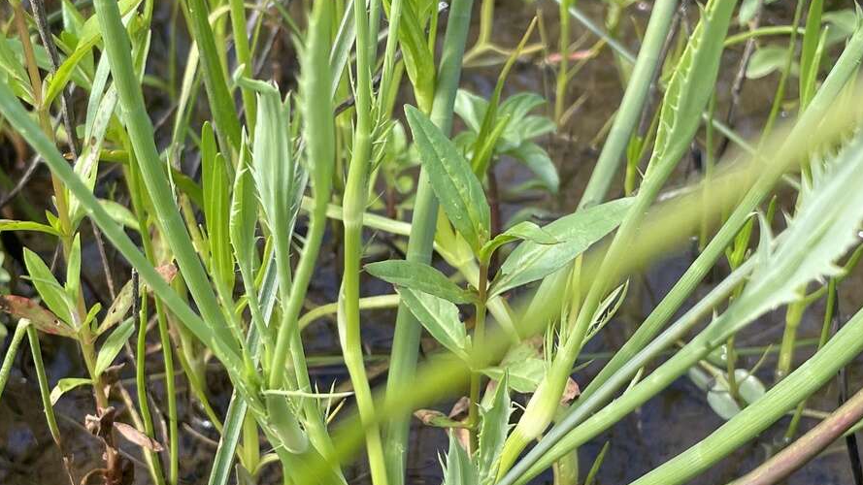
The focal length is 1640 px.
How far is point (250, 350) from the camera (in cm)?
54.6
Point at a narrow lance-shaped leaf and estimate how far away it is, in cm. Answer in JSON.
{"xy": [451, 179], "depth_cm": 53.3}
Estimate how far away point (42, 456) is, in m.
0.732
